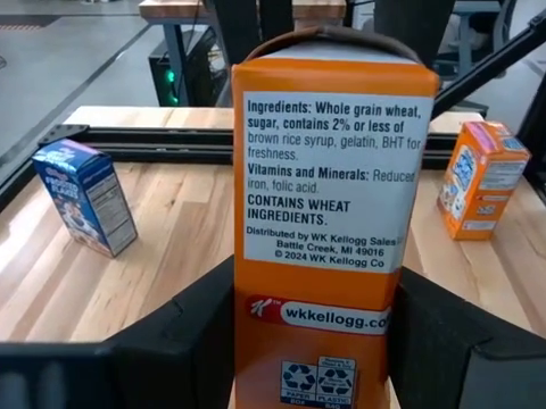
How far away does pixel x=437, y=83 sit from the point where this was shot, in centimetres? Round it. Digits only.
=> 7
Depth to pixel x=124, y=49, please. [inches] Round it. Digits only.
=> 145
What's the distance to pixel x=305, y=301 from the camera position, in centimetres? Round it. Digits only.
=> 8
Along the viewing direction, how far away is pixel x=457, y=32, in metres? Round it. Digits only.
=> 1.78
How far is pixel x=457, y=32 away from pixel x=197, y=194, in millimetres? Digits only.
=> 1818
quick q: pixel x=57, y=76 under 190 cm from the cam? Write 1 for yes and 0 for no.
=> 0
